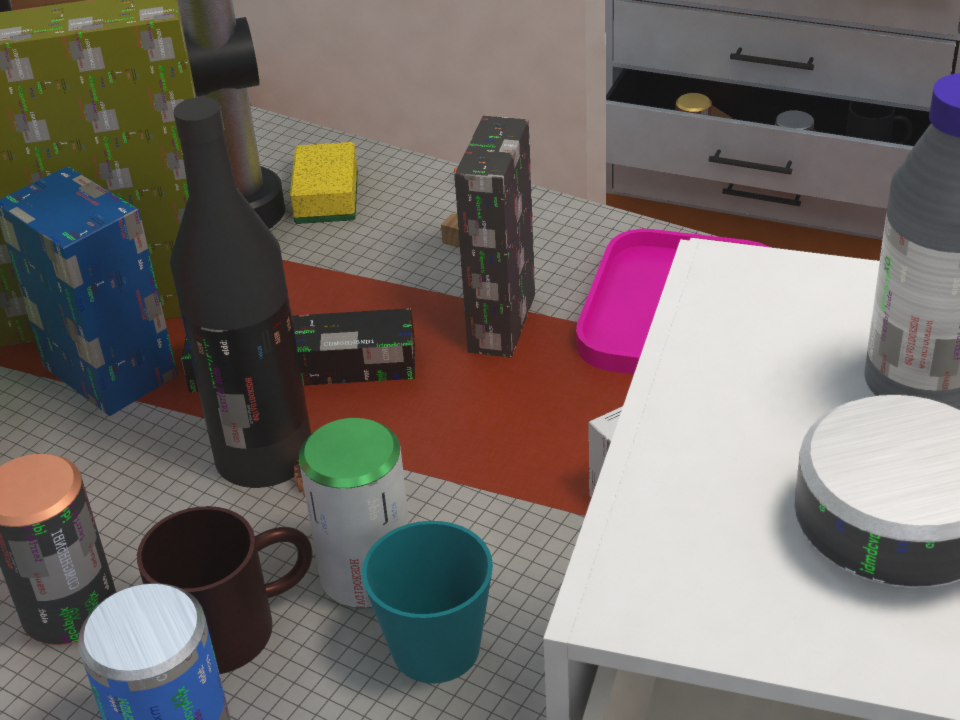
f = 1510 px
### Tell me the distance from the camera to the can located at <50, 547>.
961 millimetres

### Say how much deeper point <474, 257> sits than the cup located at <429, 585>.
170 millimetres

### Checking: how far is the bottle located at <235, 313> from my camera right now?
1027 millimetres

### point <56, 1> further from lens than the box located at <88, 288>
Yep

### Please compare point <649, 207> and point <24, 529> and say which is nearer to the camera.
Point <24, 529>

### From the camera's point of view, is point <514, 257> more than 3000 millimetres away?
Nope

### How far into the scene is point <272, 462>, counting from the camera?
1117 millimetres

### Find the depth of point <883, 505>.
589 millimetres

